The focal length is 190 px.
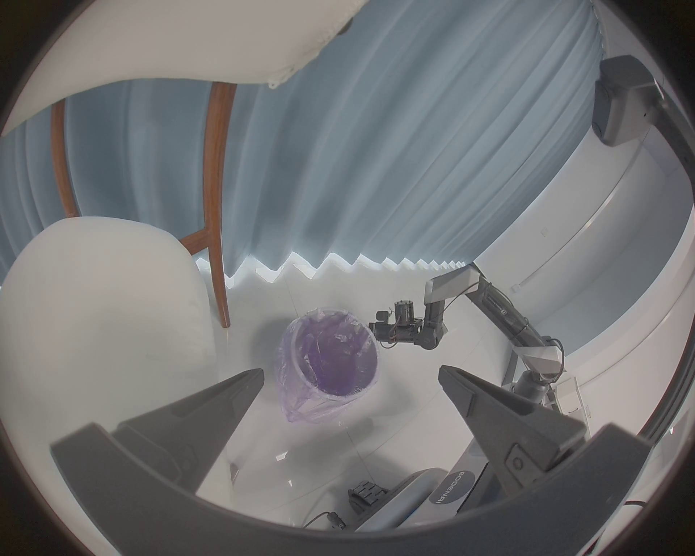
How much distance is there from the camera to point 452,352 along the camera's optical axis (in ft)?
3.155

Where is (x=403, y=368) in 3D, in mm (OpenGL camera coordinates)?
(248, -391, -755)

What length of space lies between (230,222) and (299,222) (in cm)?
27.1

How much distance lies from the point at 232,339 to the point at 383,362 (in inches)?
22.63

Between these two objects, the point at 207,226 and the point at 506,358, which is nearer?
the point at 207,226

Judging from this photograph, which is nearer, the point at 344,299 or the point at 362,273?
the point at 344,299

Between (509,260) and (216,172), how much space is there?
263.4 cm

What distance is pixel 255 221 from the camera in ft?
2.007

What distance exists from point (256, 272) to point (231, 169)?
0.458 metres

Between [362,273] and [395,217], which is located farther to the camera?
[362,273]

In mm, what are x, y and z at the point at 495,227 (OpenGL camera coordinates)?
(1409, 489, -1462)

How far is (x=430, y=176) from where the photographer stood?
2.377 ft

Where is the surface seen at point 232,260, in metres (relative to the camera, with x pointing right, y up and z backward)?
(-0.402, 0.064, -0.595)

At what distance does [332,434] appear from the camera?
471 millimetres

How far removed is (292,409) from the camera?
1.093ft

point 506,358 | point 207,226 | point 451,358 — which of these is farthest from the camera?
point 506,358

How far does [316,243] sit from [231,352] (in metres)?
0.524

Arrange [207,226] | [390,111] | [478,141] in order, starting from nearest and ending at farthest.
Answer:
[207,226]
[390,111]
[478,141]

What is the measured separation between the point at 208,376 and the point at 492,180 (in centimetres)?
137.8

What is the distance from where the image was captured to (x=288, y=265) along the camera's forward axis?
0.843 m

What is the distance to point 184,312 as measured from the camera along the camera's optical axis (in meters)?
0.142

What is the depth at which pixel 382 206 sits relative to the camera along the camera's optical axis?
76.9 cm

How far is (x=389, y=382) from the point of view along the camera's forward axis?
0.679 meters
